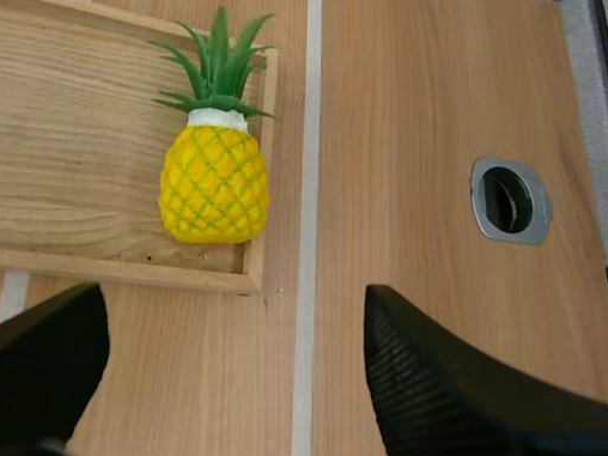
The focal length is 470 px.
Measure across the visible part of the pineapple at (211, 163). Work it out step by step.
Physical span ≈ 11.3 cm
Edges: (211, 31), (211, 242)
Span in pixels = 242 - 31 = 211 px
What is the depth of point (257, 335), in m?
0.278
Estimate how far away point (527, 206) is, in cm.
38.1
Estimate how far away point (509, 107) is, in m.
0.405
